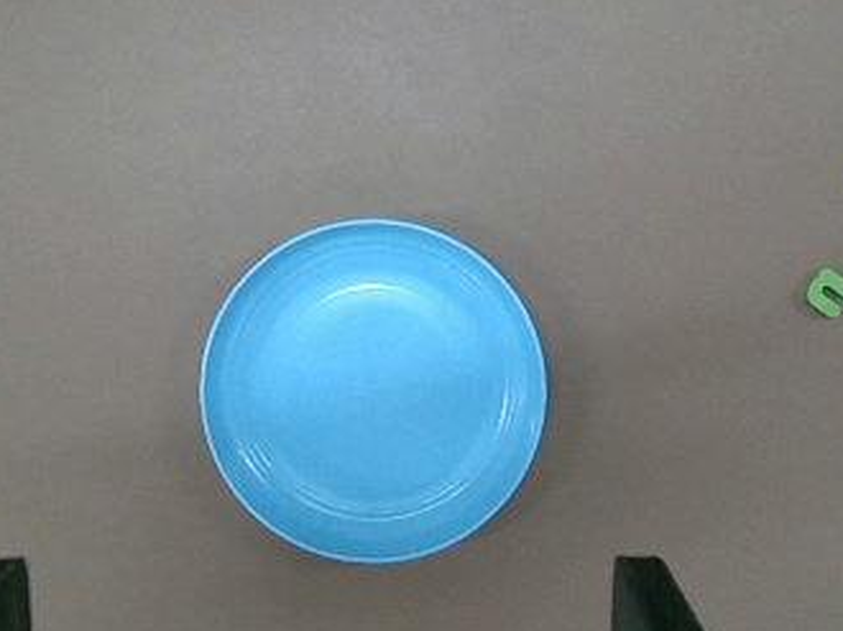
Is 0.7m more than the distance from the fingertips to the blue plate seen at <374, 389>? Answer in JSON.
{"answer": true}
